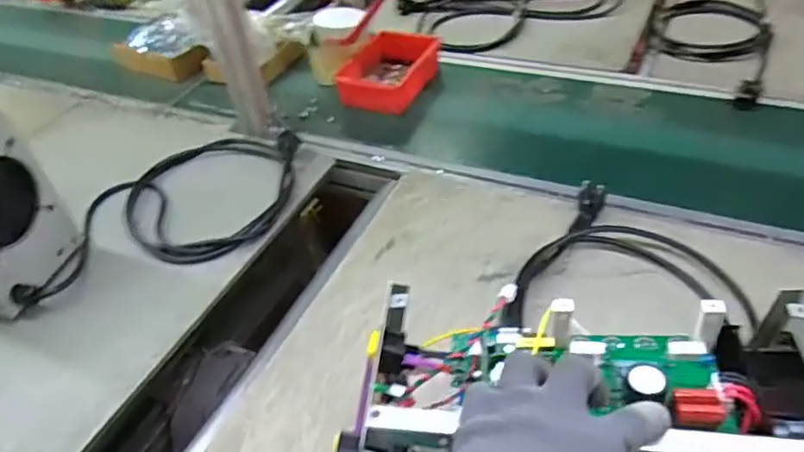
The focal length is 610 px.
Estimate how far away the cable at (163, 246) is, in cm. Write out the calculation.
Edges: (12, 288), (288, 201)
Real span ≈ 43.3 cm
Span in the image = √((288 - 12)² + (288 - 201)²) = 289 px
Distance = focal length × real span / span in the image = 610 × 43.3 / 289 = 91.4 cm
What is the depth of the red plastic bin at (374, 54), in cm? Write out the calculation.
Edges: (335, 73), (436, 73)
Real span ≈ 18.2 cm
Span in the image = 436 - 335 = 101 px
Distance = focal length × real span / span in the image = 610 × 18.2 / 101 = 109.9 cm
